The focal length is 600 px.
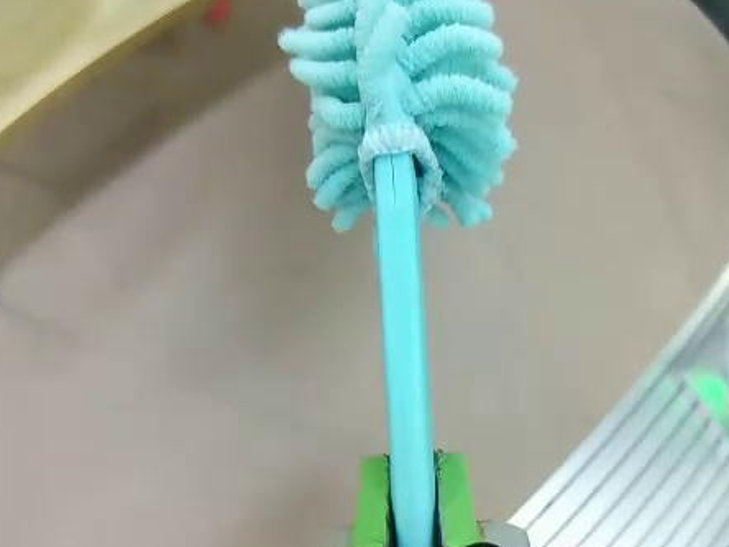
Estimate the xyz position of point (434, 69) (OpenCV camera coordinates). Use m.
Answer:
(0.016, -0.047, 0.131)

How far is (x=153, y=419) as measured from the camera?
40.8cm

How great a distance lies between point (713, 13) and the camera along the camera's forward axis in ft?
6.25

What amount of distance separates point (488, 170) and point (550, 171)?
401 mm

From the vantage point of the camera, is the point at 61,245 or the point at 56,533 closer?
the point at 56,533

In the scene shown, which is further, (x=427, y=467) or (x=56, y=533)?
(x=56, y=533)

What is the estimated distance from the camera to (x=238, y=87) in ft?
1.60

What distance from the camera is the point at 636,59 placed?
574mm

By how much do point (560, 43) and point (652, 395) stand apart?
406mm

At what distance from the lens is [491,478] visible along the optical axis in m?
0.44

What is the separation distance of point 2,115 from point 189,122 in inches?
7.88

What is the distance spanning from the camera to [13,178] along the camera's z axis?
1.431 feet

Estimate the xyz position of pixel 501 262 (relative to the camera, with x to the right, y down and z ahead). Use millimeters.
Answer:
(113, -10, 484)

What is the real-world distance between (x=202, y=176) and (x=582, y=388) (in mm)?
355

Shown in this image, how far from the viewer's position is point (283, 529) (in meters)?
0.40

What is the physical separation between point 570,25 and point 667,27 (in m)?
0.14

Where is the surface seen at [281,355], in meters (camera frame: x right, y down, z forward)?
(-0.061, 0.060, 0.436)

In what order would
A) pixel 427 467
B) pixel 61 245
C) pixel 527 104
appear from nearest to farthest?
pixel 427 467 < pixel 61 245 < pixel 527 104

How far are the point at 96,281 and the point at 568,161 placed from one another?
16.46 inches

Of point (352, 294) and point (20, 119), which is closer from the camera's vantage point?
point (20, 119)

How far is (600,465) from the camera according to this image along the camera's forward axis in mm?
600

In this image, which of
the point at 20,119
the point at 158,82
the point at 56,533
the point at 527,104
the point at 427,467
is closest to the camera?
the point at 427,467

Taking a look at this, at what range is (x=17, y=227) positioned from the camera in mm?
427
